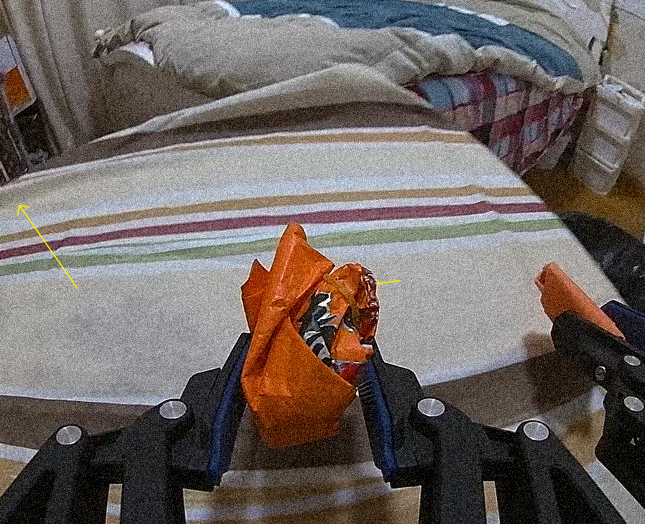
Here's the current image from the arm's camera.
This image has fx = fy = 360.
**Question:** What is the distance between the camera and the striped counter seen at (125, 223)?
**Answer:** approximately 0.224 m

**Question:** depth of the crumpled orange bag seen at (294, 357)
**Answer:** approximately 0.090 m

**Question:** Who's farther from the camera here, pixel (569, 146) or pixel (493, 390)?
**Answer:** pixel (569, 146)

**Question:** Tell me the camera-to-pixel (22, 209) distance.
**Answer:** approximately 0.238 m

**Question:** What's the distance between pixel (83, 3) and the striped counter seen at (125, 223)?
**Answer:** approximately 1.782 m

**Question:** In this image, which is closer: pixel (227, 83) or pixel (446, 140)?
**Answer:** pixel (446, 140)

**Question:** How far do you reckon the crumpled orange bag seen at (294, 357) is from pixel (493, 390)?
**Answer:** approximately 0.109 m

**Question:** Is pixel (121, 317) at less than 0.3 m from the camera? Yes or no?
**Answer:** yes

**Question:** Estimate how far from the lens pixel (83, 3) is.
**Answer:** approximately 1.077 m

